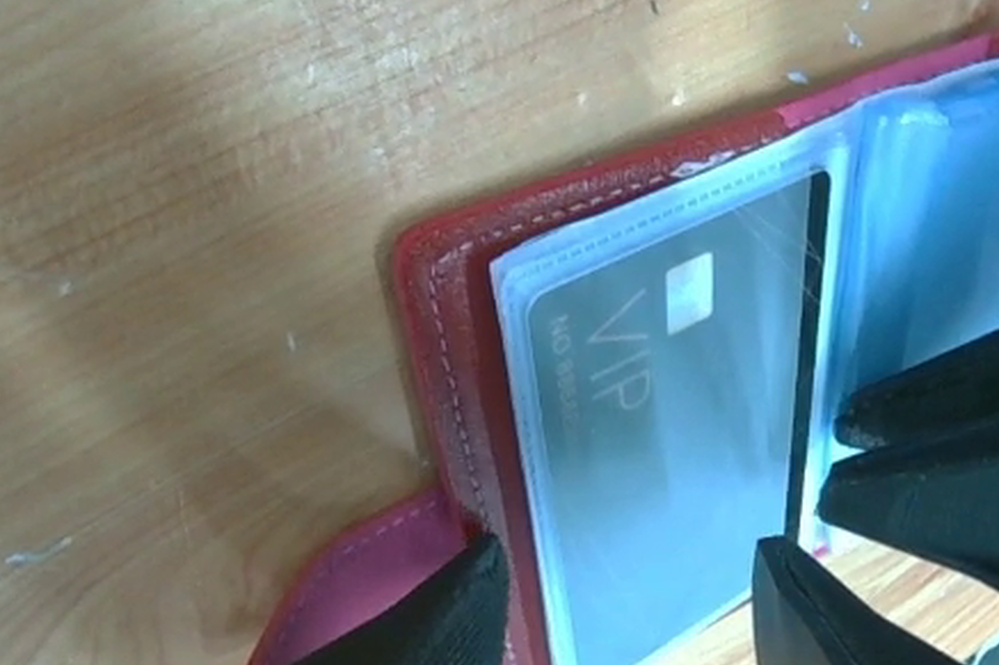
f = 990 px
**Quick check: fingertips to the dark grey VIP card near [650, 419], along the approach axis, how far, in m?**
It's 0.017 m.

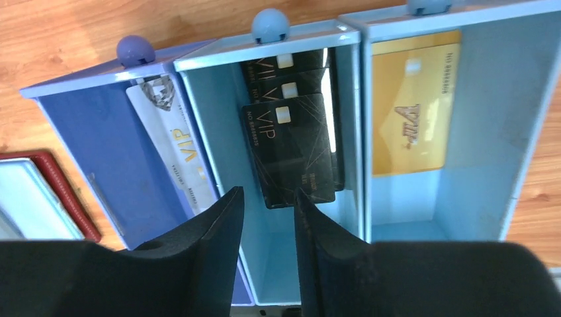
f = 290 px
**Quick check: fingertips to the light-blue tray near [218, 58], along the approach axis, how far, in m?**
It's 0.020 m.

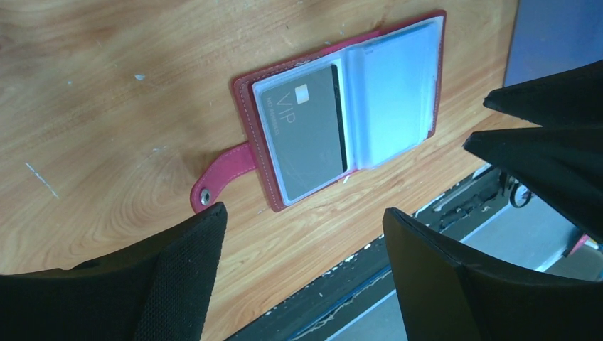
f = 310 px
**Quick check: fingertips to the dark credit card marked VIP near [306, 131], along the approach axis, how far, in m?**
It's 0.070 m.

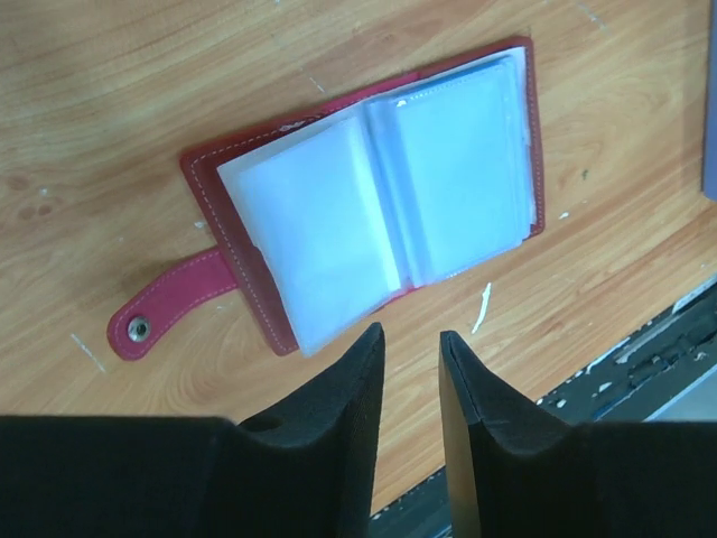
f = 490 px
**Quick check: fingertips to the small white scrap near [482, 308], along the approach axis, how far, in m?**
It's 0.087 m.

